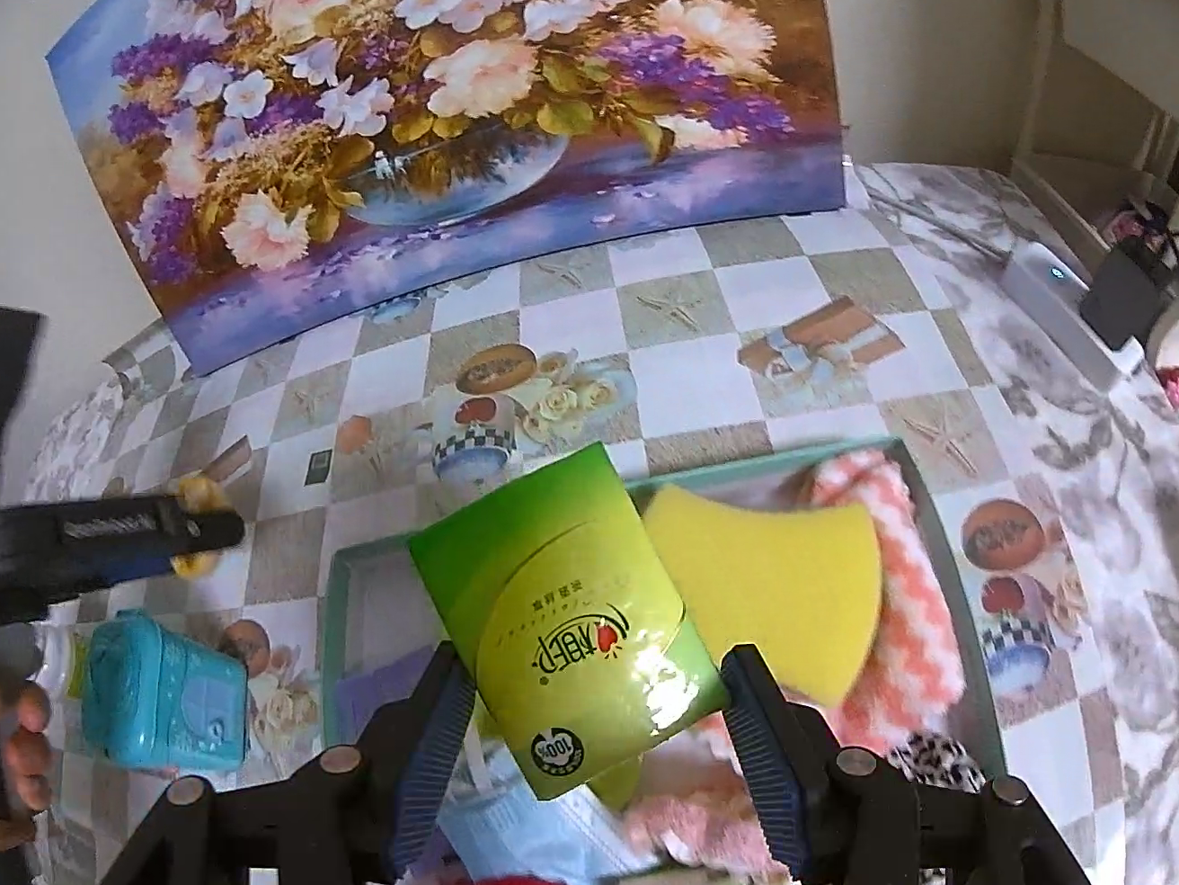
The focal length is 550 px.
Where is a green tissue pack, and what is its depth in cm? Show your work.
Position in the image: (563, 614)
Edges: (499, 488), (635, 756)
Span in the image = sqrt((635 - 499)**2 + (756 - 488)**2) = 301 px
Physical span ~ 6.1 cm
Depth = focal length * physical span / span in the image = 550 * 6.1 / 301 = 11.1 cm
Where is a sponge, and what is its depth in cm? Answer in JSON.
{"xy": [784, 582], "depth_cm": 18.8}
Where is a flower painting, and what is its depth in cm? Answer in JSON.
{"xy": [354, 91], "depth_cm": 27.3}
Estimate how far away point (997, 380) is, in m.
0.263
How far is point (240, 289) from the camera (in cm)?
37.4
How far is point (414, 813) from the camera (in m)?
0.074
